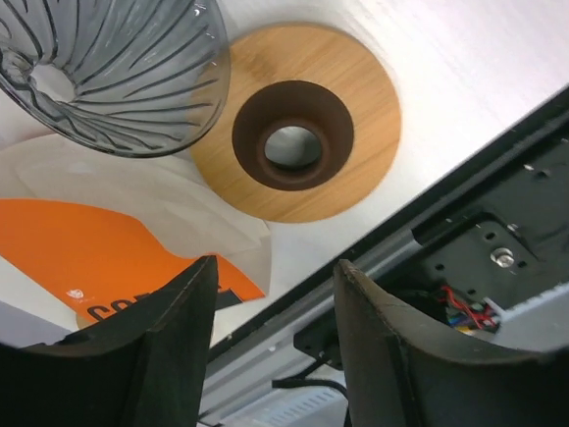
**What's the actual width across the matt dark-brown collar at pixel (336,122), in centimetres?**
It's about 6.9 centimetres across.

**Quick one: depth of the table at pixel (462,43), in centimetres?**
Close to 19.1 centimetres.

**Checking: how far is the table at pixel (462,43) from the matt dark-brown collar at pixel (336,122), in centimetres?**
Just about 7.3 centimetres.

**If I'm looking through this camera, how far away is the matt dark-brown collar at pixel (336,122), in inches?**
Roughly 8.4 inches from the viewpoint.

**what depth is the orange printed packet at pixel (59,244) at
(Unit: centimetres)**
Its depth is about 21.2 centimetres.

